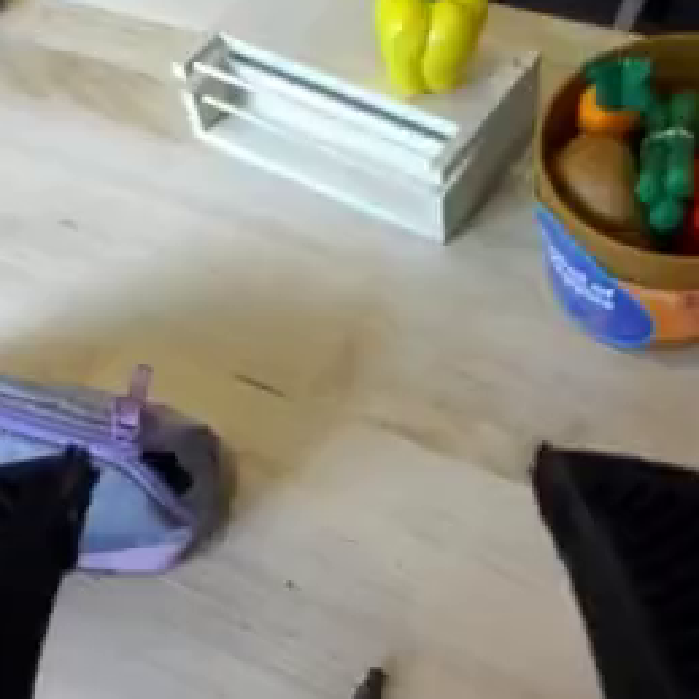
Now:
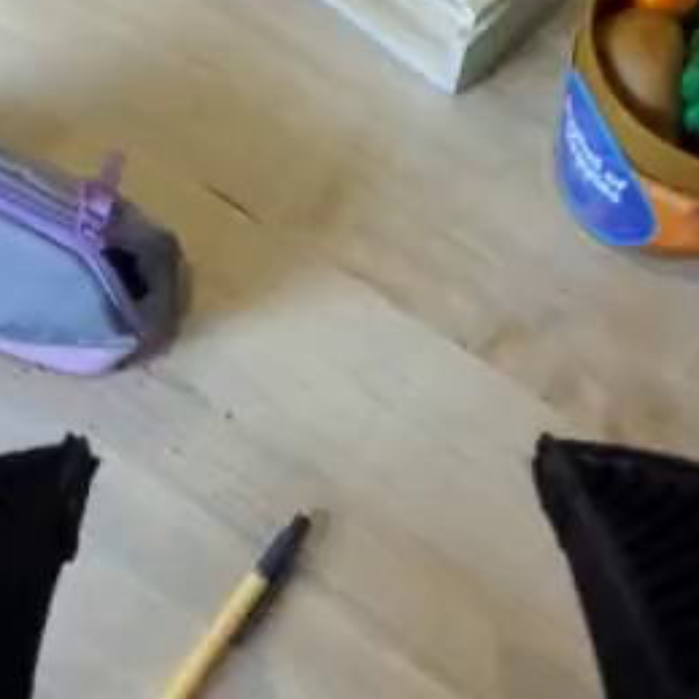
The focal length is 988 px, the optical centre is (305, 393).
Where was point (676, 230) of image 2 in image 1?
[673, 323]
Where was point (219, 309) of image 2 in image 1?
[265, 486]
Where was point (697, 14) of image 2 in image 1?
[641, 126]
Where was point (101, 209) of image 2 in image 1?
[131, 419]
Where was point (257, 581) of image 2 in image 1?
out of view
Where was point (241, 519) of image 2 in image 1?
[320, 683]
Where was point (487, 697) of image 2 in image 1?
out of view
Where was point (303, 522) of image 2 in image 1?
[378, 674]
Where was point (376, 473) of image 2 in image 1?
[440, 613]
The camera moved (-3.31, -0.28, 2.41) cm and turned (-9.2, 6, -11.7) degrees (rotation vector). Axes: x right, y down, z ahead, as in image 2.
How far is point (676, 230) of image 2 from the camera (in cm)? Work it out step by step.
Same point in image 1: (673, 323)
Lens distortion: small
Corrected for the turn = (673, 323) rotated by (9.2, -6, 11.7) degrees = (588, 232)
Shift in x = 588 − 676 = -88 px
Pixels from centre = 588 − 305 = 283 px
Depth = (focal length × move right − pixels from centre × move ahead) ÷ shift = (988 × (-3.31) − 283 × 2.41) ÷ (-88) = (-3270.28 − 682.03) ÷ (-88) = -3952.31 ÷ (-88) = 44.9 cm
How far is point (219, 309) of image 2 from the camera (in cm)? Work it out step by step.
Same point in image 1: (265, 486)
Lens distortion: small
Corrected for the turn = (265, 486) rotated by (9.2, -6, 11.7) degrees = (159, 307)
Shift in x = 159 − 219 = -60 px
Pixels from centre = 159 − 305 = -146 px
Depth = (focal length × move right − pixels from centre × move ahead) ÷ shift = (988 × (-3.31) − (-146) × 2.41) ÷ (-60) = (-3270.28 − (-351.86)) ÷ (-60) = -2918.42 ÷ (-60) = 48.6 cm
